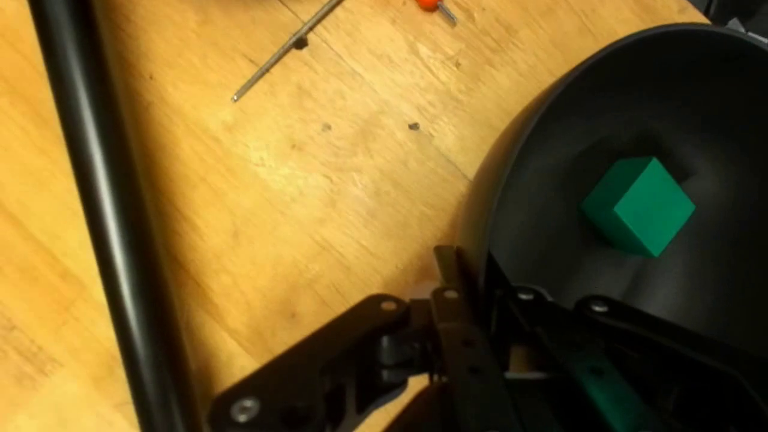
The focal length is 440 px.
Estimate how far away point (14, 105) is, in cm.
24.7
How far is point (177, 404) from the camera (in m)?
0.214
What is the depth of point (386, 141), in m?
0.238
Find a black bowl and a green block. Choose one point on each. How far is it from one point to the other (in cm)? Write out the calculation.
Black bowl: pixel (662, 98), depth: about 17.2 cm
Green block: pixel (638, 207), depth: about 17.9 cm
Difference in the image plane: about 4.3 cm
Depth difference = 17.9 - 17.2 = 0.7 cm
Distance = sqrt(difference in the image plane^2 + depth difference^2) = sqrt(4.3^2 + 0.7^2) = 4.4 cm
